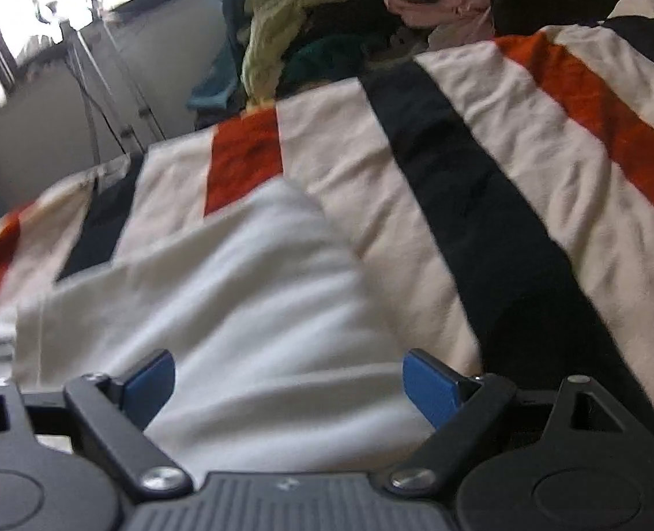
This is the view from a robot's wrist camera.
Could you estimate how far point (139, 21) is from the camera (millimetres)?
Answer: around 1304 mm
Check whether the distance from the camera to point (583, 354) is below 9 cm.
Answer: nope
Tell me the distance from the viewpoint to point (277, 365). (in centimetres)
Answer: around 22.7 cm
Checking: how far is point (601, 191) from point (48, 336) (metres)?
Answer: around 0.477 m
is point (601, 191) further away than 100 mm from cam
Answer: yep
